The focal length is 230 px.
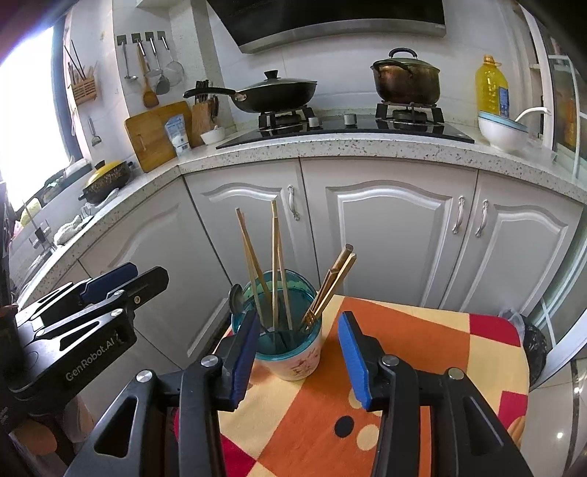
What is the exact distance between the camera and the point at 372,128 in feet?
1.53

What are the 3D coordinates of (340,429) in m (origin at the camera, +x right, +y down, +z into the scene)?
(0.064, 0.241, 0.251)

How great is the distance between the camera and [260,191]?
64.0cm

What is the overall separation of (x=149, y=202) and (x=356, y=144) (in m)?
0.62

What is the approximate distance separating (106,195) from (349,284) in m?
1.01

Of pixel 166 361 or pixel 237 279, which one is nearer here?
pixel 166 361

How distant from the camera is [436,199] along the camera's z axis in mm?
458

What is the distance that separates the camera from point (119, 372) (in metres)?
0.51

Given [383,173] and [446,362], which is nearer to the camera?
[446,362]

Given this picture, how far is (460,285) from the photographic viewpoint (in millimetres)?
579

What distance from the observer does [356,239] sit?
0.63 metres

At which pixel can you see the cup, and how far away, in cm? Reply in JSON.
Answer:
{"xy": [290, 352], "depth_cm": 24.9}

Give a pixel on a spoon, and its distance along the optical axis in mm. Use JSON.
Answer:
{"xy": [235, 299], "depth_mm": 289}

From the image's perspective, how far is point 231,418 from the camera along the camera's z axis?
28.6 cm

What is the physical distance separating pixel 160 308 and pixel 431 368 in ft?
2.63

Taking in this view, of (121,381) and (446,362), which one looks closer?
(446,362)

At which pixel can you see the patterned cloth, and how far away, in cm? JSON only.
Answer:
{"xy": [422, 339], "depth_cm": 33.1}

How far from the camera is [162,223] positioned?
2.165ft

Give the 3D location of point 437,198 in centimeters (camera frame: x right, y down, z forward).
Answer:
(34.1, -14.9, 45.5)

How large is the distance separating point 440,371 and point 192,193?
876 millimetres

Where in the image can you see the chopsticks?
(280, 260)
